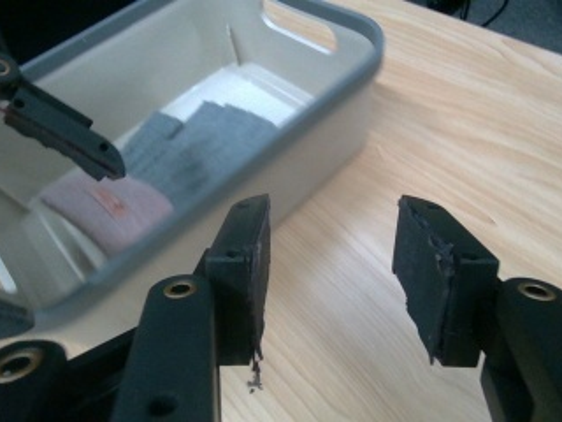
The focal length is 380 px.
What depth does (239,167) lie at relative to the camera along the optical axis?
0.632 feet

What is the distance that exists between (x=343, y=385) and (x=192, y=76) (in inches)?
11.68

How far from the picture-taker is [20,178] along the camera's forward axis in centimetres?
30.6

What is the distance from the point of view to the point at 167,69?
1.128 ft

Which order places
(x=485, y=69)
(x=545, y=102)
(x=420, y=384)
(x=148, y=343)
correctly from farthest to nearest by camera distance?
(x=485, y=69), (x=545, y=102), (x=420, y=384), (x=148, y=343)

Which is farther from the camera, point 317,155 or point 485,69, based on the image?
point 485,69

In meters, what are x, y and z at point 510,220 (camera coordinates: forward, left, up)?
(0.247, -0.153, -0.006)

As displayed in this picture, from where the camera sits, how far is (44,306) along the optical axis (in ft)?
0.543

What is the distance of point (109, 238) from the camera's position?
0.234 m

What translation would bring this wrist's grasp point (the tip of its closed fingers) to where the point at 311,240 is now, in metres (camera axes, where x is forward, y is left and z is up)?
(0.150, -0.008, -0.013)

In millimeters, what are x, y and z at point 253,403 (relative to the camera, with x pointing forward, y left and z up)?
(212, 15, -107)

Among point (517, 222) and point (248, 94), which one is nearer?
point (517, 222)

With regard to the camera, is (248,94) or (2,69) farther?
(248,94)

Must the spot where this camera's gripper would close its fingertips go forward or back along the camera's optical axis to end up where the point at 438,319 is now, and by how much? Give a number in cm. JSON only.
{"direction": "back", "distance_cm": 3.5}

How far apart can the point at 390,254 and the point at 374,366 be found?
0.072 meters

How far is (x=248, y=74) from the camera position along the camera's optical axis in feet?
1.201

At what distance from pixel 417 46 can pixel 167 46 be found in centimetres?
23.1

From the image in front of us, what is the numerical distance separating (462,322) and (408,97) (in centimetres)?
28.6

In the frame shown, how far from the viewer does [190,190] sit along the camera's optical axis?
0.277 m

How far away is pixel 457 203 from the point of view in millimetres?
261

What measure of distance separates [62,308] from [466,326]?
6.32 inches

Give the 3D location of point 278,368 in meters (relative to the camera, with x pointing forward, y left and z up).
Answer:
(0.220, 0.001, -0.091)

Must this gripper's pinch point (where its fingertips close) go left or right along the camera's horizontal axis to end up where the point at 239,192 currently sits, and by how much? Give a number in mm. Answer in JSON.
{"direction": "left", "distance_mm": 36}

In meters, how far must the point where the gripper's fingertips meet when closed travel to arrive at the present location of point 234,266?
0.045

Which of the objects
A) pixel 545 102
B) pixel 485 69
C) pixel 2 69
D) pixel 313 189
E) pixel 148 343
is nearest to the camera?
pixel 148 343

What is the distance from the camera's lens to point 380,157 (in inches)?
11.54

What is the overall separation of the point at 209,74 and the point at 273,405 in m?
0.299
